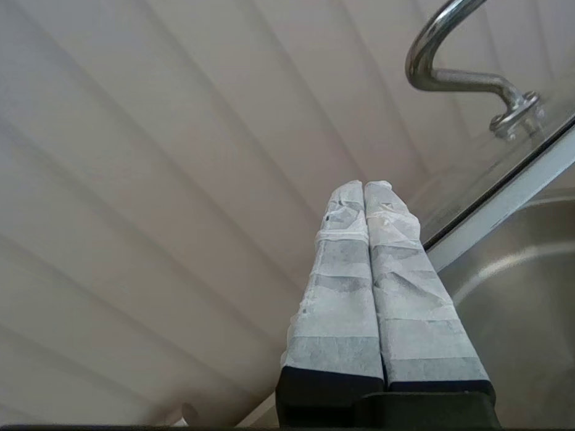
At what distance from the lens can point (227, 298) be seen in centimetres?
48.6

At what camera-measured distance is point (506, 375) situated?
401 mm

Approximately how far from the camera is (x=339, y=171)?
1.528ft

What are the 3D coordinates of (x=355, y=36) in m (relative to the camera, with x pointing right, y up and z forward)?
(0.067, 0.176, 0.393)

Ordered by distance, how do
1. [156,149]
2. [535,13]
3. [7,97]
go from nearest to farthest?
[7,97]
[156,149]
[535,13]

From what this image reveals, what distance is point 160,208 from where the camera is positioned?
40.5 cm

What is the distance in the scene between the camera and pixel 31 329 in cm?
41.7

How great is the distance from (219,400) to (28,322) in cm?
25.3

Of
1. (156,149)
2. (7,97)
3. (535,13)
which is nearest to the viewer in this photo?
(7,97)

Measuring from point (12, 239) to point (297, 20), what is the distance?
31.6 cm

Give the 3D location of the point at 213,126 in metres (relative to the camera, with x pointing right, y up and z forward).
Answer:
(-0.068, 0.083, 0.385)

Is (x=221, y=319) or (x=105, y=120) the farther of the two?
(x=221, y=319)

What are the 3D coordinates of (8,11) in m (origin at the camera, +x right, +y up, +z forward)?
(-0.193, 0.142, 0.303)

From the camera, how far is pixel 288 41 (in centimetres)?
37.3

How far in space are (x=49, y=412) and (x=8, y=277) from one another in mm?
183

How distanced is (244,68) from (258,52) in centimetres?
1.9

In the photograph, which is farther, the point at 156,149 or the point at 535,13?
the point at 535,13

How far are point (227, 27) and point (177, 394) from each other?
1.412 feet

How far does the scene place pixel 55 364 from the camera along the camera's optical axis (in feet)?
1.46

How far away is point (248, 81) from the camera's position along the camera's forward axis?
14.87 inches

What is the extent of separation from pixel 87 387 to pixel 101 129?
0.973 ft

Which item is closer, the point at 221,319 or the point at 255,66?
the point at 255,66

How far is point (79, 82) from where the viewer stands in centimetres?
33.5
